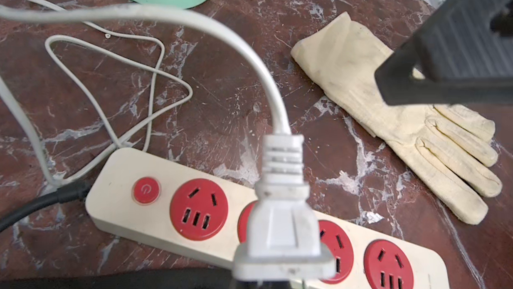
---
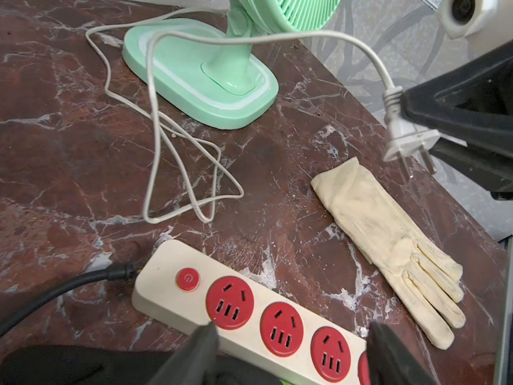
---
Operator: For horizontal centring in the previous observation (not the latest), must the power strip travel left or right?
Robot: right
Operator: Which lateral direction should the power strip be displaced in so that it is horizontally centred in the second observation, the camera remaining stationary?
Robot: right
